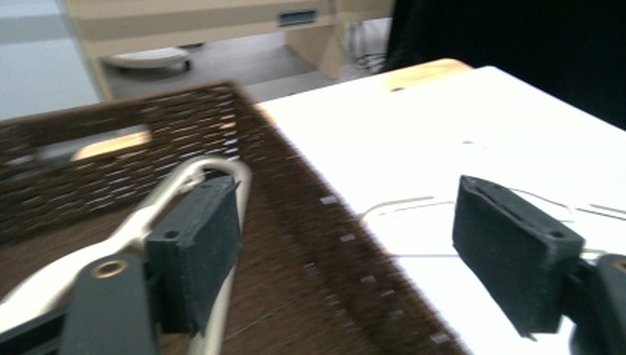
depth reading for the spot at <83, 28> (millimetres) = 1127
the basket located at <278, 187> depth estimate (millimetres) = 301
